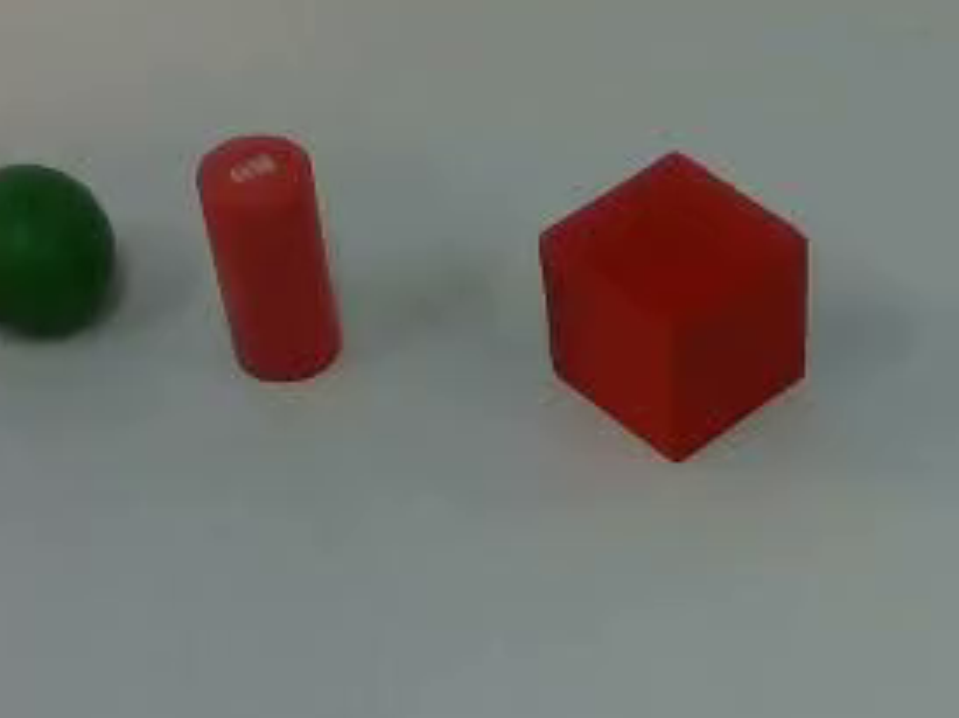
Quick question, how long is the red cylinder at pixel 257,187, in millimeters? 65 millimeters.
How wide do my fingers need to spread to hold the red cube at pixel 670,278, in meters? 0.073 meters.
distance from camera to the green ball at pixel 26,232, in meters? 0.561 meters.
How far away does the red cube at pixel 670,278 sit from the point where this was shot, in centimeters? 52.4 centimeters.
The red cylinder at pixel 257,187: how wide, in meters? 0.028 meters.
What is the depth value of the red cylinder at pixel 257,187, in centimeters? 53.6 centimeters.
